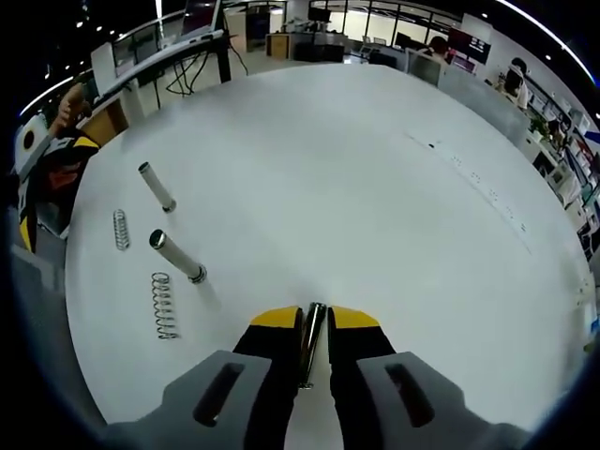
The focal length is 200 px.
Q1. I want to know how far the spot at pixel 356,314 is from the camera. [centimeters]
A1. Around 9.4 cm.

Q2. Is the spot at pixel 185,277 or is the spot at pixel 196,347 the farther one from the camera?
A2. The more distant is the spot at pixel 185,277.

Q3. Give me the depth of the spot at pixel 418,213. [centimeters]
A3. The spot at pixel 418,213 sits about 18.2 cm away.

